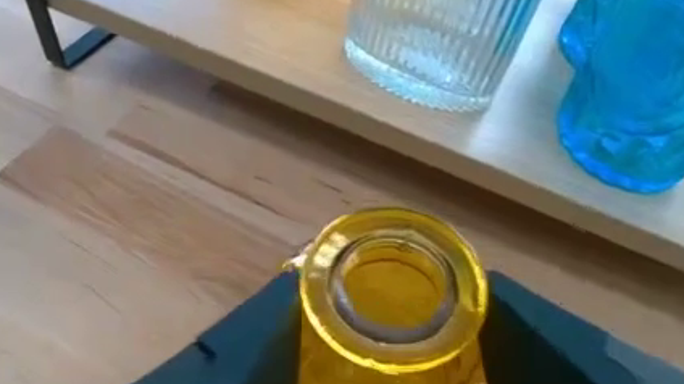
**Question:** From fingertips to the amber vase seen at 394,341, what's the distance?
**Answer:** About 0.017 m

